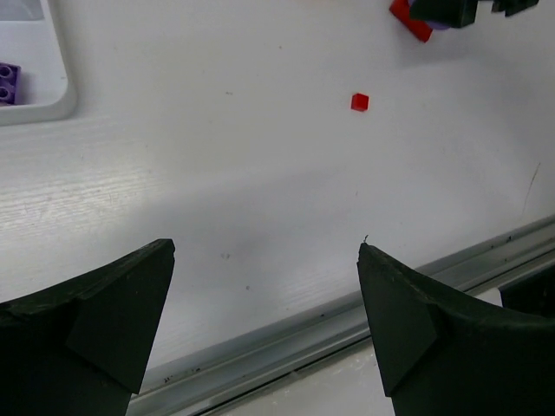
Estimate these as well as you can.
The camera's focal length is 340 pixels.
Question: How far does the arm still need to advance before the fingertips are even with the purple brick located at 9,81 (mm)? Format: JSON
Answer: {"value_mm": 152}

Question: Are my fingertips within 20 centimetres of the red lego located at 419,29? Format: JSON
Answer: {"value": false}

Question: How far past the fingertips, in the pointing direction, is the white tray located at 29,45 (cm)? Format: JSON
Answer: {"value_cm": 19.3}

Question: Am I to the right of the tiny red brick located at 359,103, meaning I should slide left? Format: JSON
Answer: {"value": false}

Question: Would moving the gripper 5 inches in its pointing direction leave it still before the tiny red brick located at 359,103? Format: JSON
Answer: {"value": true}

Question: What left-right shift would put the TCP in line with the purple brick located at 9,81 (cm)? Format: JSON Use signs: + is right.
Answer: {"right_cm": -19.7}

